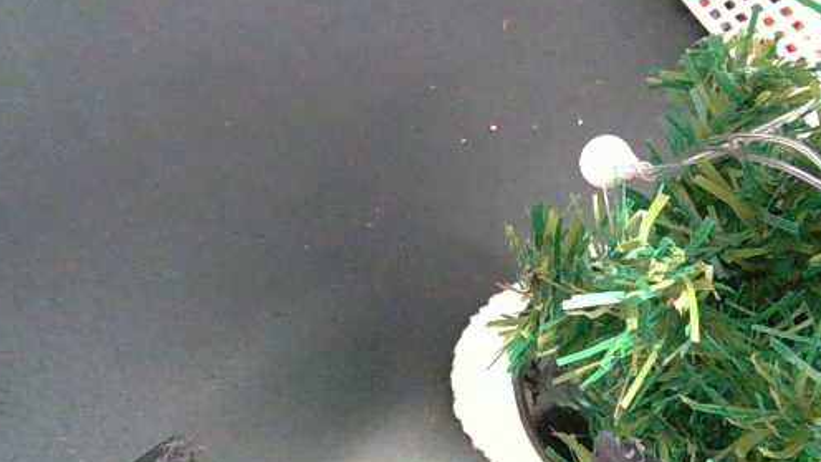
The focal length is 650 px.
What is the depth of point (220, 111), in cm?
29.3
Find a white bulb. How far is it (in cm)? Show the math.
Position in the image: (608, 163)
Endpoints: (586, 180), (628, 145)
Apparent size = sqrt((628 - 586)^2 + (180 - 145)^2) = 55 px
Physical size: about 1.6 cm
Depth = focal length * physical size / apparent size = 650 * 1.6 / 55 = 18.9 cm
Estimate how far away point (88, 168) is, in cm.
26.7
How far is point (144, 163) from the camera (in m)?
0.275
